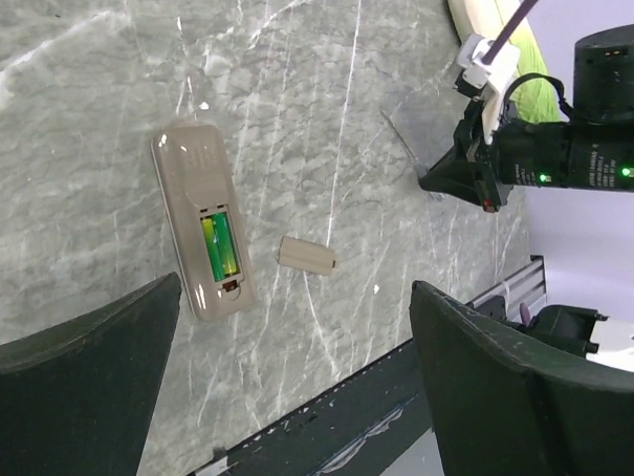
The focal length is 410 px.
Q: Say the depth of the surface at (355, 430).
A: around 0.399 metres
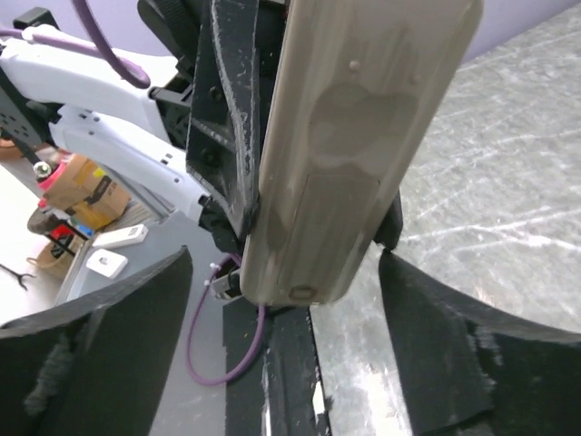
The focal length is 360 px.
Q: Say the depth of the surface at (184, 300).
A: around 0.143 metres
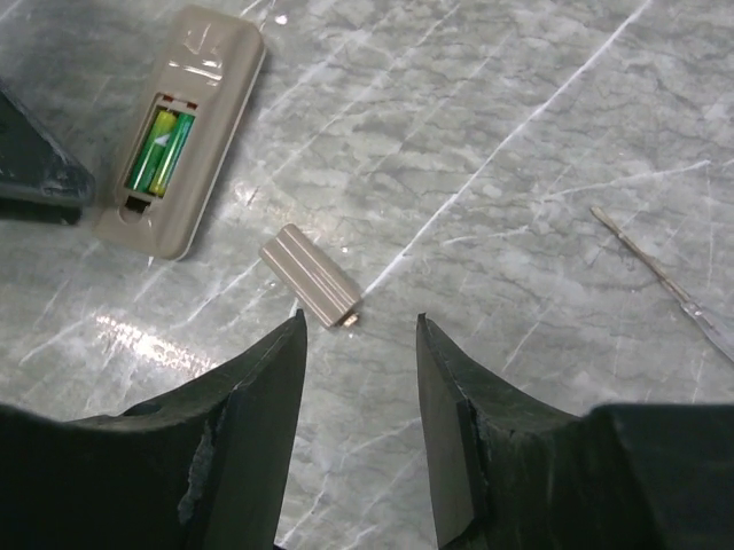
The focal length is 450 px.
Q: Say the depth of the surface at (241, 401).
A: around 0.083 metres
